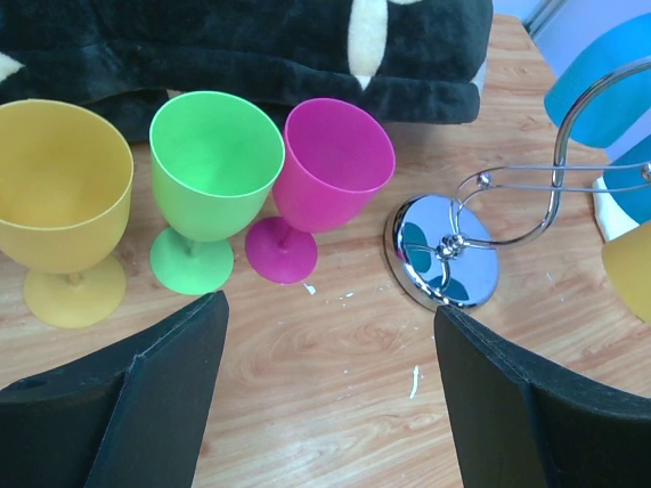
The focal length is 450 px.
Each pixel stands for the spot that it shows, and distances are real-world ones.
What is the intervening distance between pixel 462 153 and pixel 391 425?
0.39m

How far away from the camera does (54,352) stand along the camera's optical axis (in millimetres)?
340

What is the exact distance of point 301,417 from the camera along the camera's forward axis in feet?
1.25

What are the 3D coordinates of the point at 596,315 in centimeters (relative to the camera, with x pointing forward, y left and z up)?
(57.0, -35.5, -9.3)

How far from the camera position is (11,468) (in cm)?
5.5

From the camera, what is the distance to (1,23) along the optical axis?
11.03 inches

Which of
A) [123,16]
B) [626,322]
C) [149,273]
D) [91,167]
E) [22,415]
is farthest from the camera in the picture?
[626,322]

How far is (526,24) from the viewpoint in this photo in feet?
3.04

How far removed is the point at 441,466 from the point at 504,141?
484 millimetres

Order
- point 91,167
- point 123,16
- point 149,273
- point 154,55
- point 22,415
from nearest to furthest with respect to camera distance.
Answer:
point 22,415 < point 91,167 < point 123,16 < point 154,55 < point 149,273

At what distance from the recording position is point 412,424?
412 mm

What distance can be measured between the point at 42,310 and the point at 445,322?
33.7 centimetres

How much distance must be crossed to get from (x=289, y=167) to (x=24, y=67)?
184 millimetres

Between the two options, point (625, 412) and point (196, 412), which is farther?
point (196, 412)

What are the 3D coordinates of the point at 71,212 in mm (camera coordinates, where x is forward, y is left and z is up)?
(317, 180, 22)

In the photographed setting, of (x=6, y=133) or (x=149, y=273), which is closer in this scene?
(x=6, y=133)

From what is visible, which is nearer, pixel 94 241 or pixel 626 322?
pixel 94 241

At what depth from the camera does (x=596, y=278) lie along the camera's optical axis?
0.60 metres

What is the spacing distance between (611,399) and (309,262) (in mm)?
389

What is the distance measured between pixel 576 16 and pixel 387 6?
2.251ft

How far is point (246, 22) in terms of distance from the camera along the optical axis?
345 millimetres

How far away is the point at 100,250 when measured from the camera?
26.6 centimetres

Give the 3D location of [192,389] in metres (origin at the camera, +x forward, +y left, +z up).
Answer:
(0.115, 0.035, -0.038)
